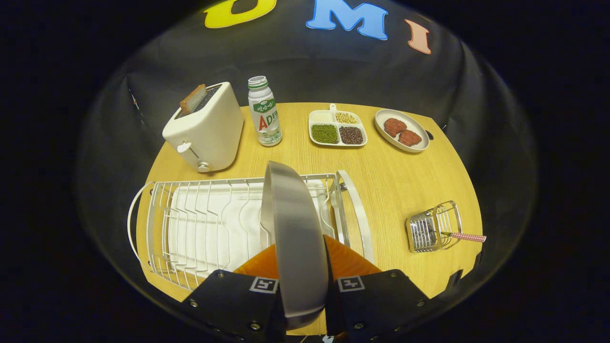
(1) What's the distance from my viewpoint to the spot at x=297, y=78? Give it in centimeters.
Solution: 50.4 cm
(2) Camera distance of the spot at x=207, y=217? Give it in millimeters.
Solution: 269 mm
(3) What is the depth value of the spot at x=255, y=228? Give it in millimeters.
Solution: 265 mm
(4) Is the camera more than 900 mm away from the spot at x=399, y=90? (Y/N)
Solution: N
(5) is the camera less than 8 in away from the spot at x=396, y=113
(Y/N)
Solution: N
